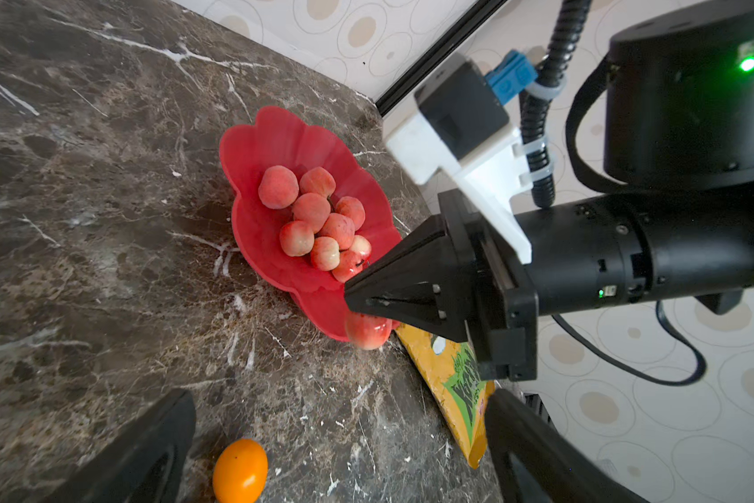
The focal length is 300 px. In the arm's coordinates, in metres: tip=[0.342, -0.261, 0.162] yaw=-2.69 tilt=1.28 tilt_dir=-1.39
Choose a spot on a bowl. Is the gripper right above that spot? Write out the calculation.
Bowl: pixel (266, 126)
Going straight down, the gripper lands at: (170, 455)
Gap right in the image ≈ -0.013 m, ignoring height (the point only appears right of the landing spot because of the viewpoint)
Gap up in the image ≈ 0.263 m
Image right, in the arm's axes = (cos(yaw), sin(yaw)) = (cos(-2.69), sin(-2.69)) = (-0.900, -0.436)
Image up, in the arm's axes = (-sin(yaw), cos(yaw)) = (0.436, -0.900)
Move = gap right · image right + gap up · image up = -0.013 · (-0.900, -0.436) + 0.263 · (0.436, -0.900) = (0.126, -0.231) m
Target = tip + move = (0.342, -0.261) + (0.126, -0.231) = (0.468, -0.492) m
Distance to move = √(0.126² + (-0.231)²) = 0.263 m
Lined up (within 0.02 m)? 0.263 ≥ 0.02, so no
